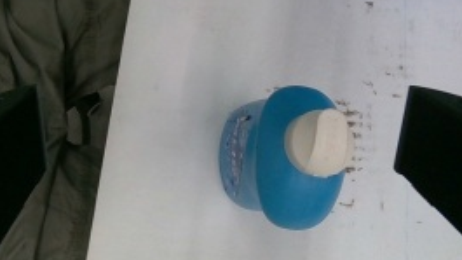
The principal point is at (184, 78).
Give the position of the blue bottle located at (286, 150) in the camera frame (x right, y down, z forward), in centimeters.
[5.4, 3.9, 20.0]
